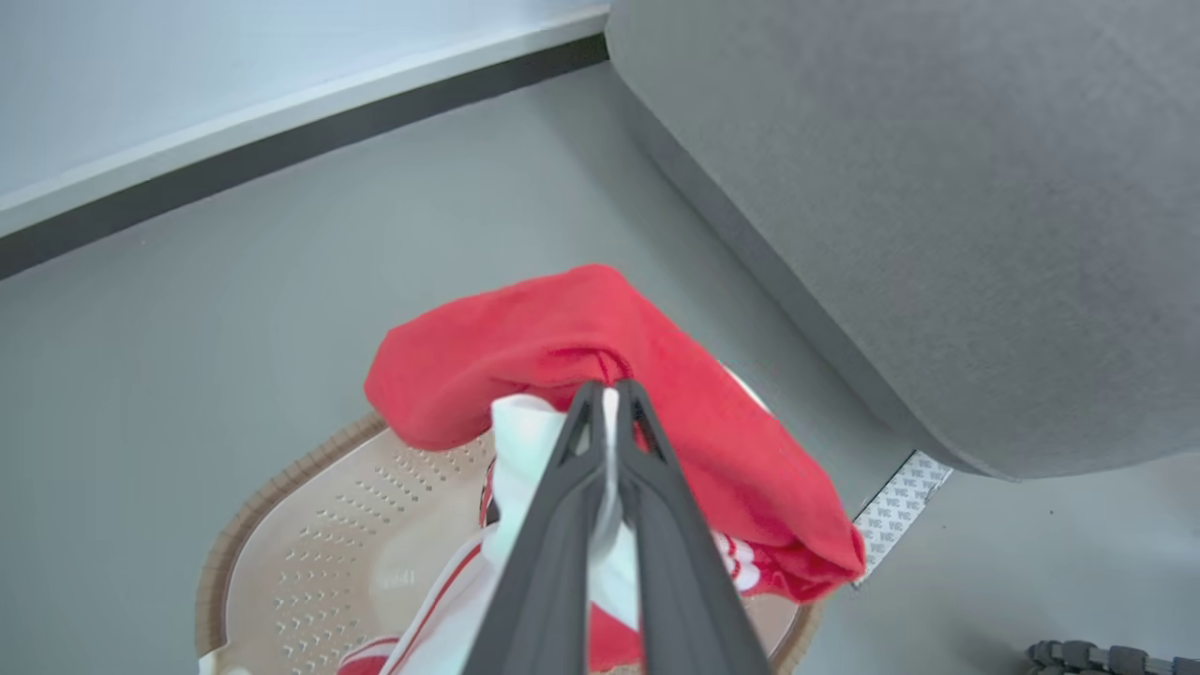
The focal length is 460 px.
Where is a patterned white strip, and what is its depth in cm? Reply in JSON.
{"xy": [895, 510], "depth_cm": 45.2}
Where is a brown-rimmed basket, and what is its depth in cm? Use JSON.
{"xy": [309, 525], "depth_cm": 25.9}
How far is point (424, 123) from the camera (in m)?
0.531
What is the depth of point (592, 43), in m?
0.576
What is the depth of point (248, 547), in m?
0.229
